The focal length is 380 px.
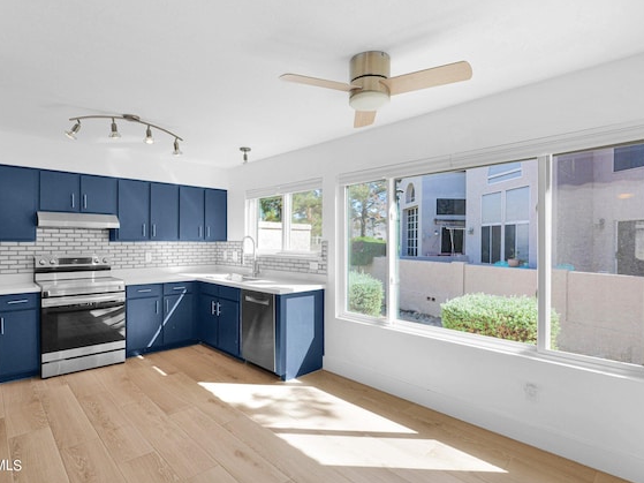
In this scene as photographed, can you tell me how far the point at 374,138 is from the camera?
11.7 feet

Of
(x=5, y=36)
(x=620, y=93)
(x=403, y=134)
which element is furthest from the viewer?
(x=403, y=134)

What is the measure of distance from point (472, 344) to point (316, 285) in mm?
1656

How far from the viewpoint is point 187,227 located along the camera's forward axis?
5.10 m

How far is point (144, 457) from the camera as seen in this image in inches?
92.5

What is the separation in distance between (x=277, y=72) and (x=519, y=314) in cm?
240

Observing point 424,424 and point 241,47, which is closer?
point 241,47

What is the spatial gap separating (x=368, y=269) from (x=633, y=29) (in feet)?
8.28

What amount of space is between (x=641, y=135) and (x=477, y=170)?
3.25ft

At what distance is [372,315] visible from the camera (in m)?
3.73

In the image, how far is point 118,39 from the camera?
1.98 meters

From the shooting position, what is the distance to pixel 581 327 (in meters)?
2.54

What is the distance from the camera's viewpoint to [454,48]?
2.12m

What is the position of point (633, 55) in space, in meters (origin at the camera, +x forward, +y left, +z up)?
(2.22, -1.77, 1.06)

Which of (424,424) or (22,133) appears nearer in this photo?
(424,424)

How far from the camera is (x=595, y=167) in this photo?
2.48 metres

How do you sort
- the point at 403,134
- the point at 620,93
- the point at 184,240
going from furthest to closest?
the point at 184,240
the point at 403,134
the point at 620,93

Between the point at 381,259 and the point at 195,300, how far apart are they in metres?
2.54

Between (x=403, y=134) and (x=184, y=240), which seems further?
(x=184, y=240)

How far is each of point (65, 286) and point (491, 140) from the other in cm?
412

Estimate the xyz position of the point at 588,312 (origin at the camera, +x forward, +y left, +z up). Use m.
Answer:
(2.52, -1.72, -0.46)

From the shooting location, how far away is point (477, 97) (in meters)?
2.82

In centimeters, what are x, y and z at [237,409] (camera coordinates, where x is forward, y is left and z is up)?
(303, 68, -136)
